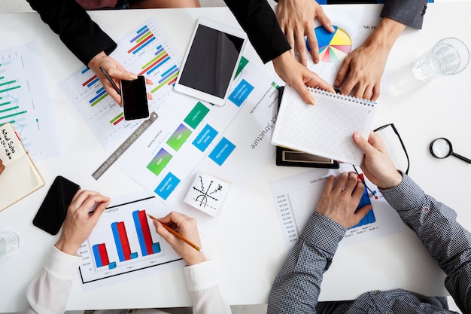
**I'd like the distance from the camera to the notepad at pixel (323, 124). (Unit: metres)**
1.037 m

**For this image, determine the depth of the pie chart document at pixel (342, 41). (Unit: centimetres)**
113.9 cm

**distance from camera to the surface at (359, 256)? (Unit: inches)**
42.7 in

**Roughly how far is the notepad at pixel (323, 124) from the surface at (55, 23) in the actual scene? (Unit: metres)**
0.713 m

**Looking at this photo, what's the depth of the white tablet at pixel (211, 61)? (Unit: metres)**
1.139 m

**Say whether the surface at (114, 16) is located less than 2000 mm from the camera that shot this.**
Yep

